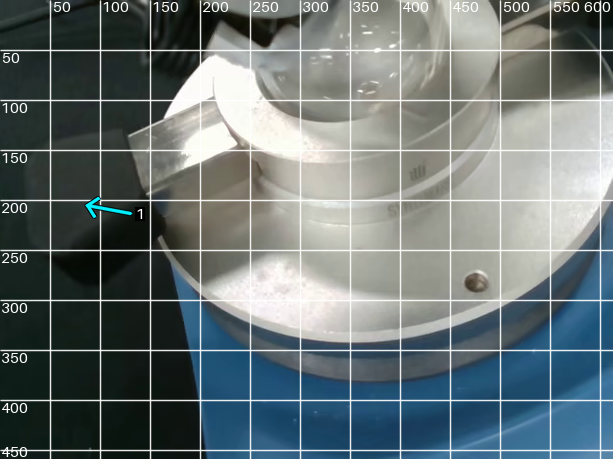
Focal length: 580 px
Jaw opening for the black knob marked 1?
approximately 30mm
